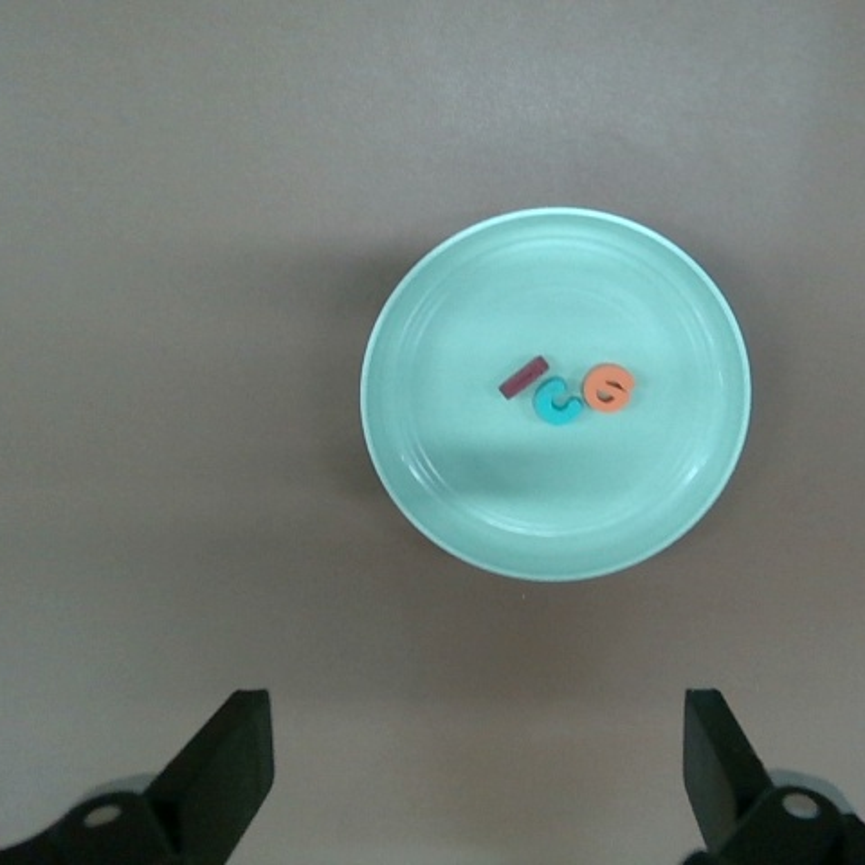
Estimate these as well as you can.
[request] What is the green plate at x=532, y=500's position relative to the fingertips, in the tool frame? A rough figure will do. Answer in a sentence.
[reply] To bring the fingertips to the green plate at x=532, y=500, the gripper must move 1 cm to the right, 1 cm up and 23 cm forward.
